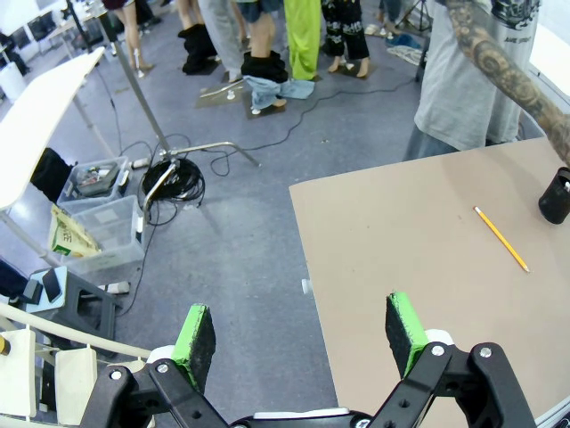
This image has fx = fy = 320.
Query: How much distance separates the camera from pixel 181,117?
Result: 241 cm.
Query: In this picture, how far from the camera is pixel 406,120?
Result: 204 cm.
Query: how far is it pixel 150,196 to pixel 299,365
Result: 125 cm.
Query: Depth estimate for pixel 19,276, please.
Result: 145 cm.
Query: If you stretched a string from pixel 181,117 straight to pixel 406,120, how long would it be?
Result: 171 cm.
Query: Depth check: is pixel 299,365 in front of pixel 150,196 from the camera's point of view?
Result: Yes.
Query: How far is pixel 250,113 from me, looking through this camera?
Result: 227 cm.
